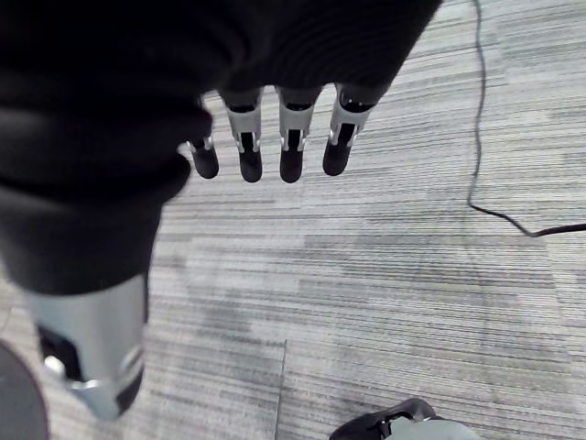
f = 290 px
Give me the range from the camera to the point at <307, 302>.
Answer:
57.6 cm.
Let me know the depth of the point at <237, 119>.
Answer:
15.9 cm.
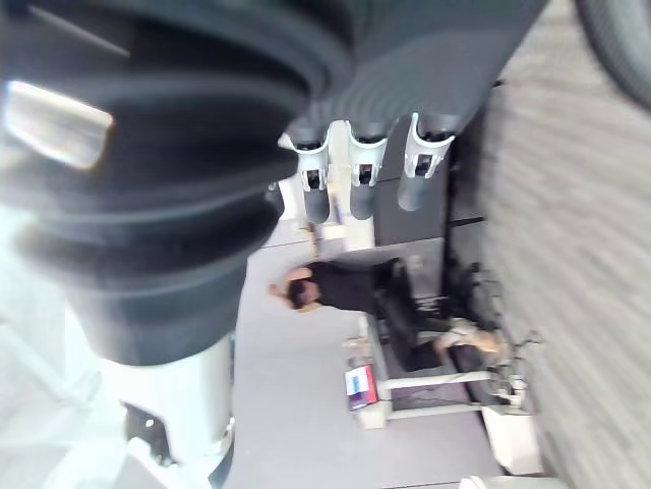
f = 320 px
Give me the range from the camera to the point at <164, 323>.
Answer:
9.2 cm.
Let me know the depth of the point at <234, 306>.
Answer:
10.6 cm.
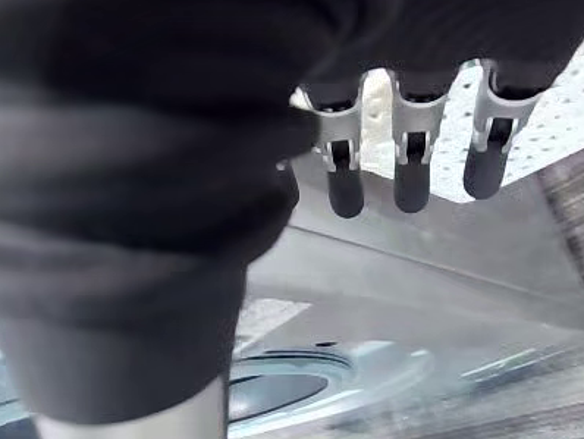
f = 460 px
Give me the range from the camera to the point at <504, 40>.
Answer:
8.4 cm.
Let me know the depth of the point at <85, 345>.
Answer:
7.2 cm.
